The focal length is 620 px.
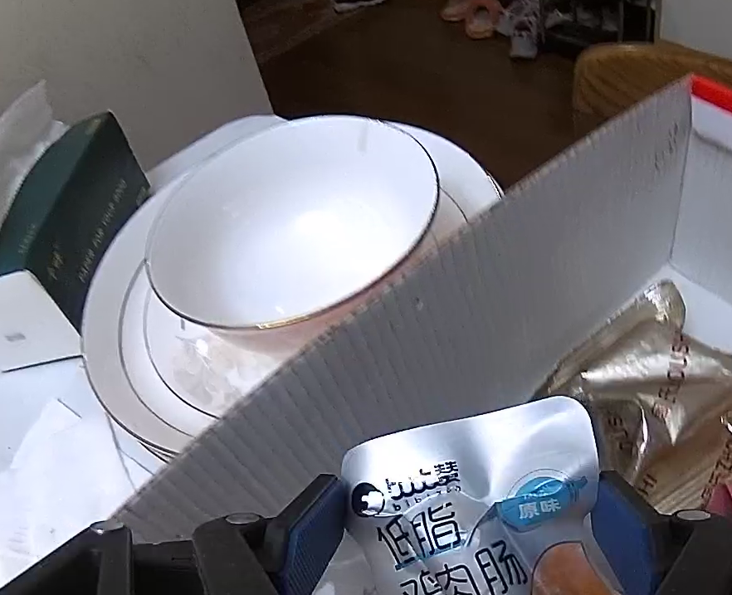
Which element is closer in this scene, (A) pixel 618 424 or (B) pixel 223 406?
(A) pixel 618 424

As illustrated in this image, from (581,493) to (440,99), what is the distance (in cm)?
183.4

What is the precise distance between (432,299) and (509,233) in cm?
3.3

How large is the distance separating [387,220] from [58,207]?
199 millimetres

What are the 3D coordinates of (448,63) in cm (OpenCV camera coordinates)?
(25.7, -79.2, 198.6)

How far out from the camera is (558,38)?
6.020 feet

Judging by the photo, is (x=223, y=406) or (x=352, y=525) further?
(x=223, y=406)

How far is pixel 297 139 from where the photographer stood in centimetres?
26.7

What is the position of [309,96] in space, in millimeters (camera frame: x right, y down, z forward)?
(-206, -675, 2027)

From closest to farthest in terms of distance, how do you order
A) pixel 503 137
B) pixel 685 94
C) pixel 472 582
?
pixel 472 582 → pixel 685 94 → pixel 503 137

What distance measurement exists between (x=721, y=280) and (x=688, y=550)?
0.213 m

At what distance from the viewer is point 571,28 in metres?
1.852

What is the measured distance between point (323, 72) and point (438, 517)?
217.3 centimetres

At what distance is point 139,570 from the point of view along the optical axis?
8.8 cm

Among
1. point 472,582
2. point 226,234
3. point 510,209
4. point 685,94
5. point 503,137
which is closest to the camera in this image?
point 472,582

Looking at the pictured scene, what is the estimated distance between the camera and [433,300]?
7.00 inches

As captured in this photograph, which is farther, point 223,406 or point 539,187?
point 223,406

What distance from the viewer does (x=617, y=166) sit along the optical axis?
204mm

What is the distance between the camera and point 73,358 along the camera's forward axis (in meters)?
0.341

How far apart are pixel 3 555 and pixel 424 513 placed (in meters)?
0.243

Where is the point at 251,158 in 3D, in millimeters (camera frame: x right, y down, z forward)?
(-51, -61, 265)

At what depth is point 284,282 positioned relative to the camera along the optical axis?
255 millimetres

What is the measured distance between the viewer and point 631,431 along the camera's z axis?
7.29 inches
